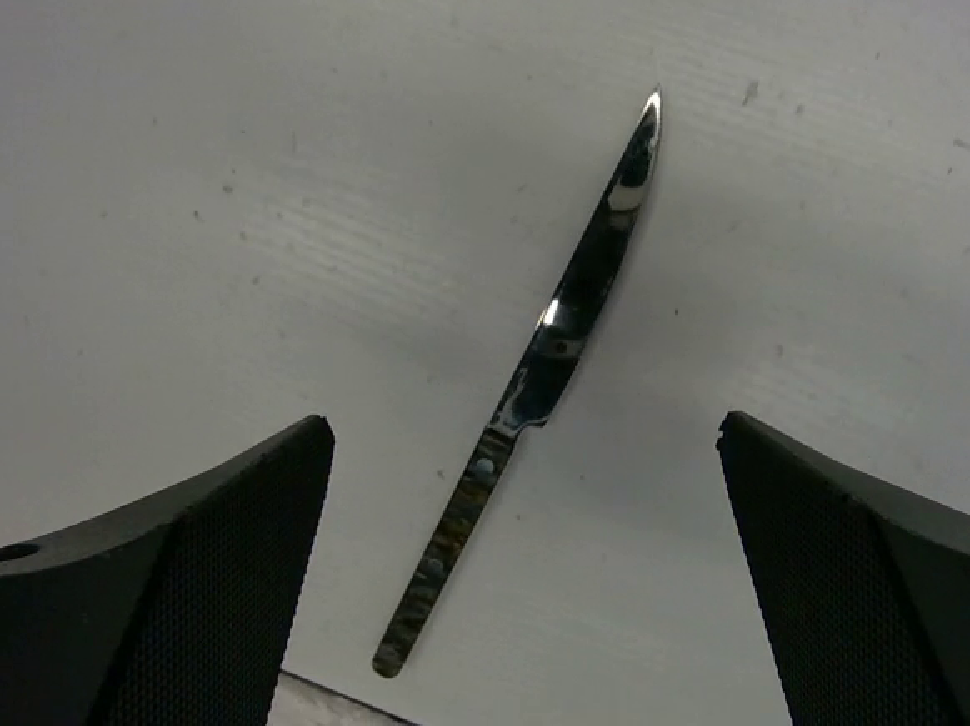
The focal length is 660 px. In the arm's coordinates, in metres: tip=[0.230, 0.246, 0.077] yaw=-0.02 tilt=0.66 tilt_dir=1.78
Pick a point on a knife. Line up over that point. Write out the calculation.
Knife: at (537, 385)
Spot straight below the gripper: (565, 343)
Error right in the picture ≈ -0.009 m
Error up in the picture ≈ -0.015 m
Picture right, in the arm's axes = (cos(yaw), sin(yaw)) = (cos(-0.02), sin(-0.02)) = (1.000, -0.020)
Picture up, in the arm's axes = (-sin(yaw), cos(yaw)) = (0.020, 1.000)
Move = error right · picture right + error up · picture up = -0.009 · (1.000, -0.020) + (-0.015) · (0.020, 1.000) = (-0.009, -0.015) m
New position = tip + move = (0.230, 0.246) + (-0.009, -0.015) = (0.221, 0.231) m
Length of the move = √((-0.009)² + (-0.015)²) = 0.017 m
Lined up before moving (within 0.02 m)? 0.017 < 0.02, so yes
